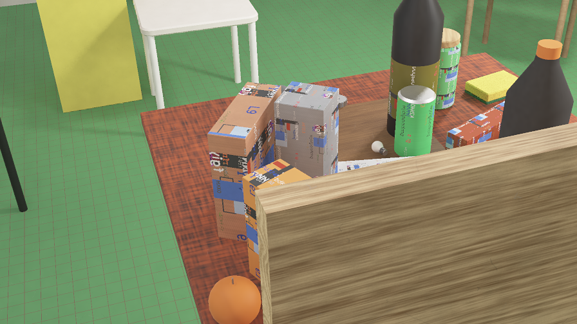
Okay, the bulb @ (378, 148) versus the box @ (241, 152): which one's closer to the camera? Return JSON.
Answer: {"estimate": "box"}
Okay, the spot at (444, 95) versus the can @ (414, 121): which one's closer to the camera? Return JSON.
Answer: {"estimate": "can @ (414, 121)"}
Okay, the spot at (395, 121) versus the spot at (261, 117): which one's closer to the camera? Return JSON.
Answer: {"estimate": "spot at (261, 117)"}
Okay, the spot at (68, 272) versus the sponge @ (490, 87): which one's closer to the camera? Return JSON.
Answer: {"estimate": "sponge @ (490, 87)"}
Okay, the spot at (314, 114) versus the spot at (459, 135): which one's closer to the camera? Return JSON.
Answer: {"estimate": "spot at (314, 114)"}
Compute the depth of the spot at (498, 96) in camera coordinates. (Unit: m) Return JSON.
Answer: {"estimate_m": 1.4}
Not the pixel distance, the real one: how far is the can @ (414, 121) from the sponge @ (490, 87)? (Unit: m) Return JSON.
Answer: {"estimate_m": 0.3}
